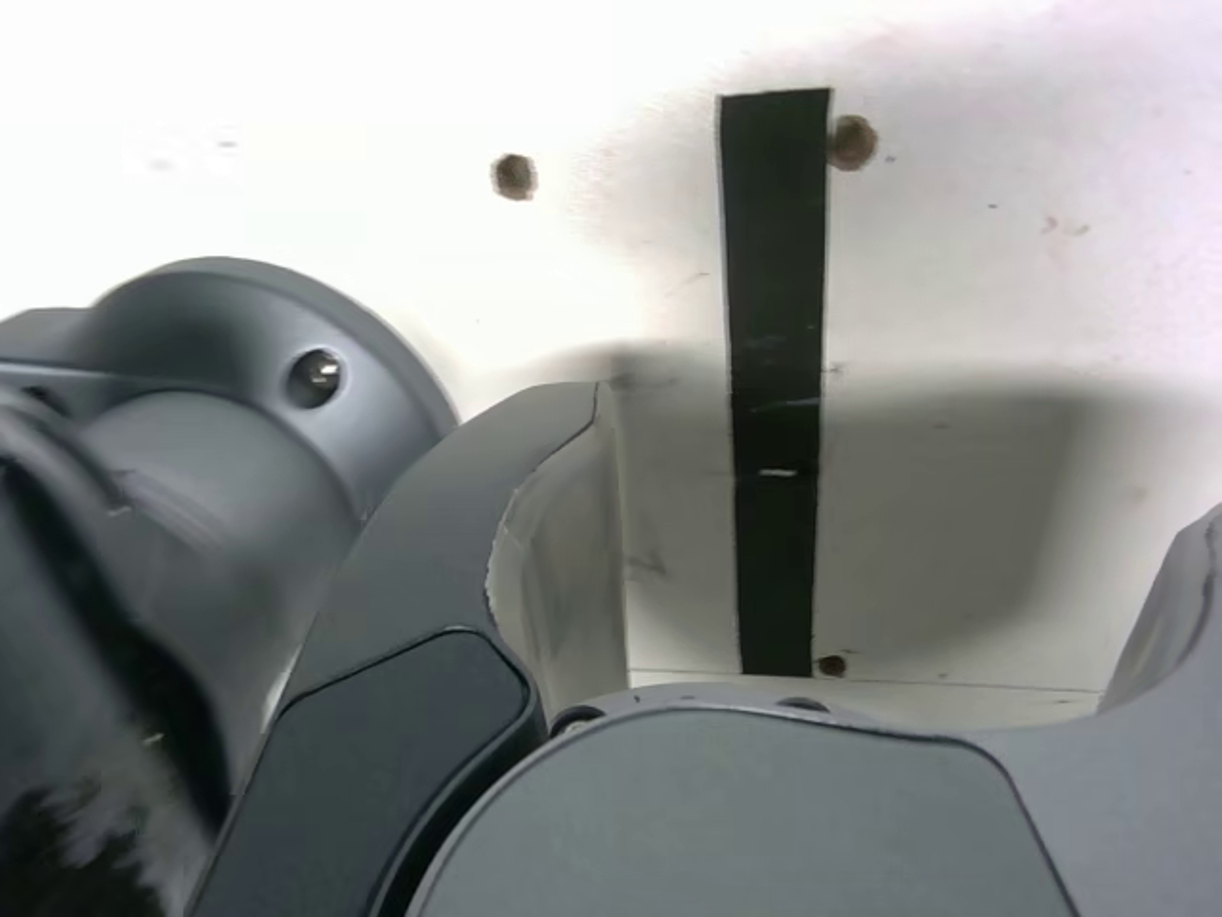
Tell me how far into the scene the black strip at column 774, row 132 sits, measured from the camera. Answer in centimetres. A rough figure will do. 14cm or so.
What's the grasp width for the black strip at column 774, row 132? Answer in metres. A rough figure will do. I'd put it at 0.02m.
